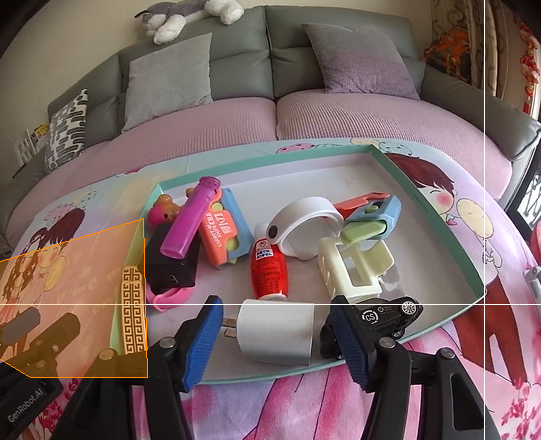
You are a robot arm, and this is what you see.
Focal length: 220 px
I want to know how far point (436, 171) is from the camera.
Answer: 10.0 inches
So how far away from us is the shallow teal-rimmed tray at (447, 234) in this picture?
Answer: 6.0 inches
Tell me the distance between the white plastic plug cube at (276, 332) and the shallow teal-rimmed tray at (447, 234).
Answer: 6.7 inches
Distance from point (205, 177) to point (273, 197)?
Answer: 3.4 inches
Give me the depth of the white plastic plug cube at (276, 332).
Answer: 4.0 inches
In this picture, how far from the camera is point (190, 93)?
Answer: 27.6 inches
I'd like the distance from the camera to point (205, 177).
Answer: 7.3 inches
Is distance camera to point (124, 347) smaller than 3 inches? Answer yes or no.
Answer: no
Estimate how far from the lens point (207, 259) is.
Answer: 7.7 inches
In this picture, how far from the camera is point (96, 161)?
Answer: 21.8 inches
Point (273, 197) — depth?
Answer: 9.7 inches
